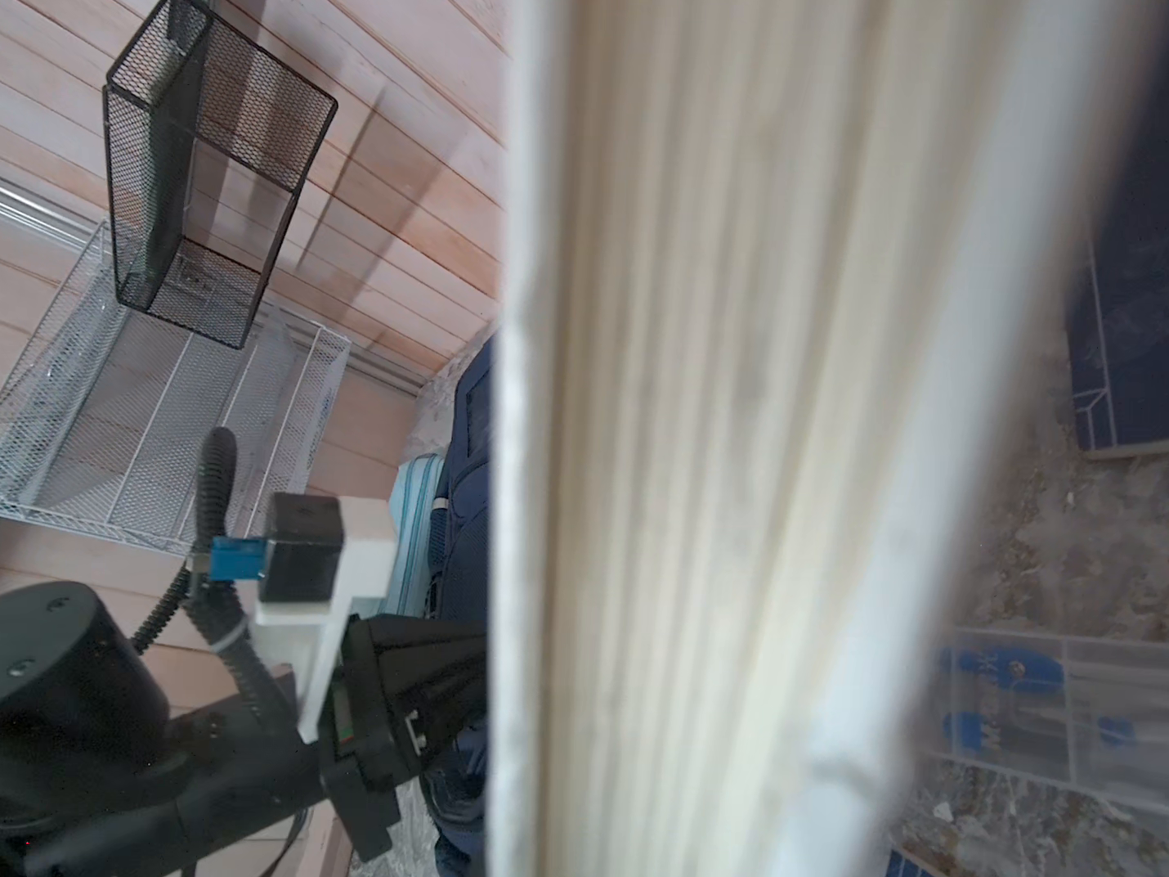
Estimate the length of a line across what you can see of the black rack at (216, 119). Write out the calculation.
Actual size ~ 31.5 cm
Edge pixels: (136, 309), (244, 35)
Size in the image = sqrt((244 - 136)**2 + (309 - 35)**2) = 295 px
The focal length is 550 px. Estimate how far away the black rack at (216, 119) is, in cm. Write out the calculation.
Distance from the camera = focal length * actual size / size in the image = 550 * 31.5 / 295 = 58.7 cm
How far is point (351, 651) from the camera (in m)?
0.250
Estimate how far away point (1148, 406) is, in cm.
17.8
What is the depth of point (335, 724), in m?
0.232
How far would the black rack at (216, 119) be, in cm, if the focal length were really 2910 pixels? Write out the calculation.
Distance from the camera = focal length * actual size / size in the image = 2910 * 31.5 / 295 = 310.7 cm
